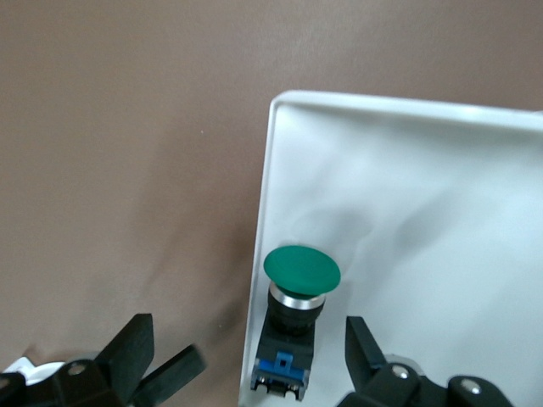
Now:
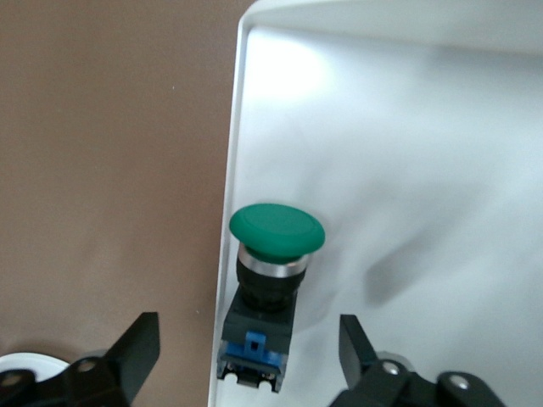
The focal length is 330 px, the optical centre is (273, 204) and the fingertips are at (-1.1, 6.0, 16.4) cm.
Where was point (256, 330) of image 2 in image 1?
[285, 351]
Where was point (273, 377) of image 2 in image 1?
[297, 388]
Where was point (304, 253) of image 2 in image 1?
[323, 292]
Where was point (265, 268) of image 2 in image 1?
[292, 302]
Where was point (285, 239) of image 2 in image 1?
[308, 280]
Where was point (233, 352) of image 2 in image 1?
[265, 368]
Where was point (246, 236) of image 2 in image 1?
[277, 277]
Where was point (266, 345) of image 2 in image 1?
[293, 362]
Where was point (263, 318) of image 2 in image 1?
[290, 341]
